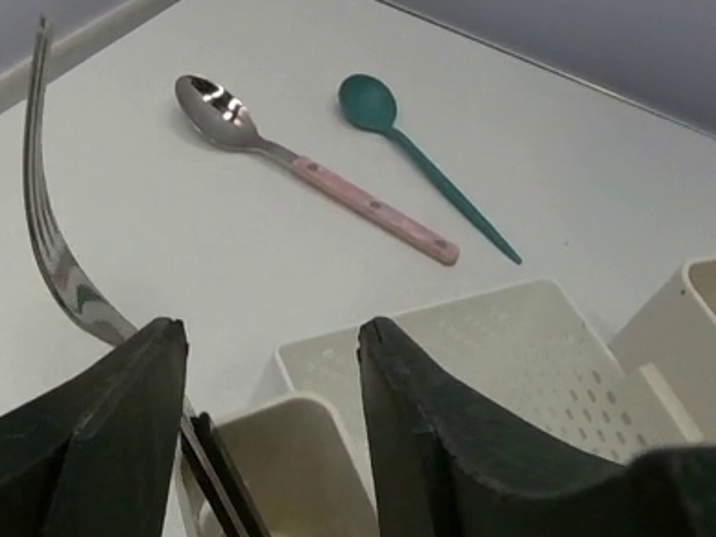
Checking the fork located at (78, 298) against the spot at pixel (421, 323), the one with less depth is the fork located at (78, 298).
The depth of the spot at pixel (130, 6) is 55.5 cm.
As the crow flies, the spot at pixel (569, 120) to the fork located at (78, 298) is 46.3 cm.
